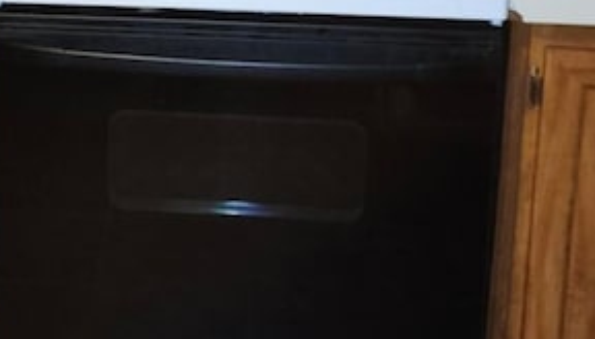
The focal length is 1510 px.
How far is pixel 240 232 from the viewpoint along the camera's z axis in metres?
2.07

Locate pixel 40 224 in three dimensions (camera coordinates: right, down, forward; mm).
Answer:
(-355, 76, 2073)

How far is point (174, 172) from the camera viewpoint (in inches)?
80.7

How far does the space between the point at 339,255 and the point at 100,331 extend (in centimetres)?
36

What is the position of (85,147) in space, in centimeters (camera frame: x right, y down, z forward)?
(-29, -3, 203)

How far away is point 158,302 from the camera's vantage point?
6.91 feet

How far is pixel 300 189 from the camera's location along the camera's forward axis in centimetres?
205

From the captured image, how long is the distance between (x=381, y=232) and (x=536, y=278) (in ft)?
0.78

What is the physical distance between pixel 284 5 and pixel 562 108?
0.40 m

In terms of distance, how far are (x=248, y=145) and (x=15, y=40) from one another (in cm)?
34

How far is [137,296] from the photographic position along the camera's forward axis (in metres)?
2.10

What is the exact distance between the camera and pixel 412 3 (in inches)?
77.1

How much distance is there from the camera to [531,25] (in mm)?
2003

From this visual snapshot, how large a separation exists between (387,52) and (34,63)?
0.47m

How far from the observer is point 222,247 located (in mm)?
2074

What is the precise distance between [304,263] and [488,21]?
0.41 meters

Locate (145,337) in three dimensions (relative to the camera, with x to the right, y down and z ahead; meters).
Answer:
(-0.21, 0.24, 2.12)

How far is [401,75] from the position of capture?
6.49 ft
